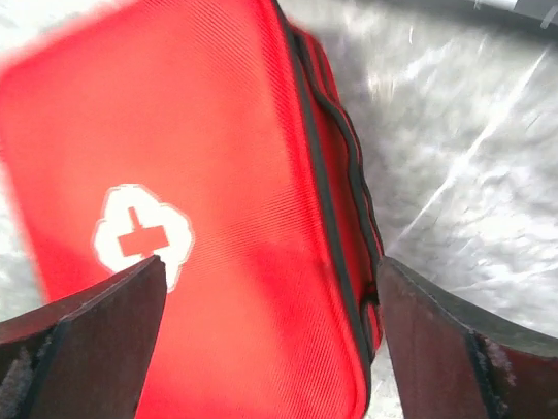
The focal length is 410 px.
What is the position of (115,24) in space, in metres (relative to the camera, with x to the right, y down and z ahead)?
(-0.087, -0.098, 0.215)

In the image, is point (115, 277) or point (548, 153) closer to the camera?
point (115, 277)

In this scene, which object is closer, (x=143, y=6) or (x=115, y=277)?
(x=115, y=277)

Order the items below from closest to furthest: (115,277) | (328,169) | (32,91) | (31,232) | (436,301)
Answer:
(436,301)
(115,277)
(328,169)
(32,91)
(31,232)

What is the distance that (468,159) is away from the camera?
0.247 m

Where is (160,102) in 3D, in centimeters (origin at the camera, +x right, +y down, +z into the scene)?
(-6.2, -5.6, 21.2)

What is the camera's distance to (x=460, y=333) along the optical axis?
0.078 meters

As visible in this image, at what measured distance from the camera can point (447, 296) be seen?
0.338ft

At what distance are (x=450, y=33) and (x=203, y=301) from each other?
21.2cm

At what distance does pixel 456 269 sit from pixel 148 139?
0.676 feet

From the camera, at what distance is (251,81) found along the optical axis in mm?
189

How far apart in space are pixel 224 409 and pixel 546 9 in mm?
274

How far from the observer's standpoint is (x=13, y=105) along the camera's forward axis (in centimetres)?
25.6

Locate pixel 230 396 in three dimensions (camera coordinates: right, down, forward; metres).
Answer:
(-0.027, 0.106, 0.228)

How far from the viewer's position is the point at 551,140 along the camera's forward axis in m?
0.229

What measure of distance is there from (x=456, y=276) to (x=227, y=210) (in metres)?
0.159

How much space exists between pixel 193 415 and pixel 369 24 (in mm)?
266

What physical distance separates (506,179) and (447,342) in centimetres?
19.4

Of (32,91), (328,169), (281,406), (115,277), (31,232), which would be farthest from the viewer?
(31,232)

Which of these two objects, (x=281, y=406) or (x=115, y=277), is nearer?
(x=115, y=277)

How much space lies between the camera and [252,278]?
20.8 centimetres

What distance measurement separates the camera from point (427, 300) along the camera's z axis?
9.9 cm

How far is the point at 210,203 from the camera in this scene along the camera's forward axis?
0.211 meters
